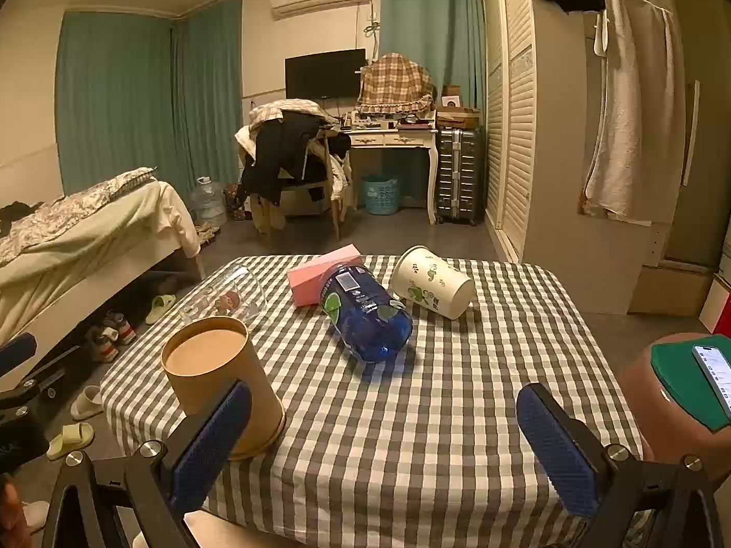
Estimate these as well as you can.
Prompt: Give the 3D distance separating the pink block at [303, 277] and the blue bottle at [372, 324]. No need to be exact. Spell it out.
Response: Fourteen centimetres

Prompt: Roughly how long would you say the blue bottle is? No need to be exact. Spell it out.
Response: Eleven centimetres

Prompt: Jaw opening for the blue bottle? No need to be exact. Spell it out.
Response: Six centimetres

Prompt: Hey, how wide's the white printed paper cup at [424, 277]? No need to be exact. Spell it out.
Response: Six centimetres

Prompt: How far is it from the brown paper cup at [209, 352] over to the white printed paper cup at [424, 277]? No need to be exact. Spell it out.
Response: Twenty-four centimetres

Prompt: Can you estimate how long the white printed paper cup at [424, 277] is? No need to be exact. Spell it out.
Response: Ten centimetres

